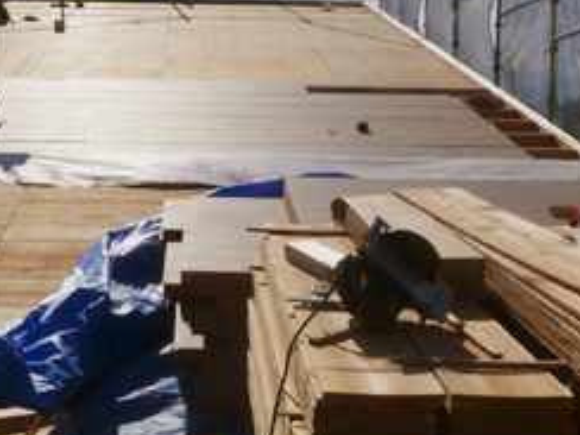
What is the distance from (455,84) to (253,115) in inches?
118

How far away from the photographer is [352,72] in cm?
1256

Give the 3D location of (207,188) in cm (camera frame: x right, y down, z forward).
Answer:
(-62, -22, 746)

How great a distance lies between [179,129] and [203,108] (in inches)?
40.6

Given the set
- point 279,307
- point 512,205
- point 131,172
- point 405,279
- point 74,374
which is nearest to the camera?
point 405,279

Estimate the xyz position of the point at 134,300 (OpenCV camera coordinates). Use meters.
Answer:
(-0.79, 0.42, 4.98)

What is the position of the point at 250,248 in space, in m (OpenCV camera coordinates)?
(-0.18, 0.14, 4.45)

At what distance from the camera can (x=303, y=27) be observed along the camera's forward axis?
17.2 metres

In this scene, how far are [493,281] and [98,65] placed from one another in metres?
10.7

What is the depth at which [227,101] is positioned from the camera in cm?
1064

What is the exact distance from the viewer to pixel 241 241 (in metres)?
4.57

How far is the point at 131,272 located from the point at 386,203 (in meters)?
2.25

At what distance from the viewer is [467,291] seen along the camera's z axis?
2.74 m

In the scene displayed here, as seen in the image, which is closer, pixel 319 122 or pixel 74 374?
pixel 74 374

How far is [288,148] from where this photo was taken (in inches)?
345

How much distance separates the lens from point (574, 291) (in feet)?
7.72

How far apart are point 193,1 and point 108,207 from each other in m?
13.8

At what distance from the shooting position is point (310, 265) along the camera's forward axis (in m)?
2.83

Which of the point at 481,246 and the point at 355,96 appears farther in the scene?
the point at 355,96

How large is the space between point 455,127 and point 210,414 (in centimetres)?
601

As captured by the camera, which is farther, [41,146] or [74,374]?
[41,146]

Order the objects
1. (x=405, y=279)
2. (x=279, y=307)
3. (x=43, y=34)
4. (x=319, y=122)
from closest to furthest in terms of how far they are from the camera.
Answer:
(x=405, y=279)
(x=279, y=307)
(x=319, y=122)
(x=43, y=34)

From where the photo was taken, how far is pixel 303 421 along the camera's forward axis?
2.17 metres
